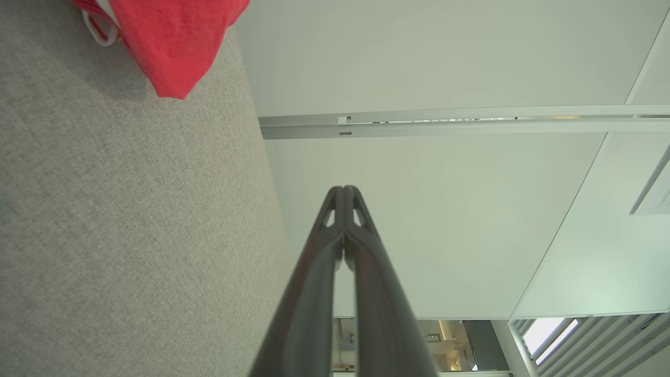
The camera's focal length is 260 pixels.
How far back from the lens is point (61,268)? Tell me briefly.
Close to 0.121 m.

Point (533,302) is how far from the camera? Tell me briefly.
Somewhere near 1.010 m.

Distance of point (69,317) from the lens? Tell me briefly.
That's 0.124 m.

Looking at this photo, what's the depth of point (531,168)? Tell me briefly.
Looks like 0.725 m.

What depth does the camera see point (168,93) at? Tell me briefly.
Estimated at 0.148 m.

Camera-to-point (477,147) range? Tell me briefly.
The depth is 0.700 m.

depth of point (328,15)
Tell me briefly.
The depth is 0.561 m.

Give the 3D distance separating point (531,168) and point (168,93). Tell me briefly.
They're about 0.881 m apart.

